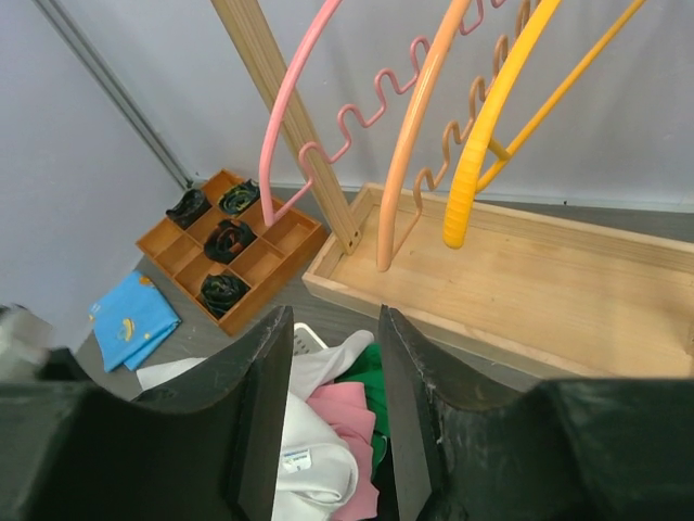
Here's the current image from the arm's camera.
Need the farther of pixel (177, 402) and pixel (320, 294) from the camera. Pixel (320, 294)
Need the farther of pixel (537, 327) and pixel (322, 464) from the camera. Pixel (537, 327)
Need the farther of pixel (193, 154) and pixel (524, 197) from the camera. Pixel (193, 154)
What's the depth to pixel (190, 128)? 0.943 m
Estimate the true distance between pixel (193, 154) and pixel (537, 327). 0.833 m
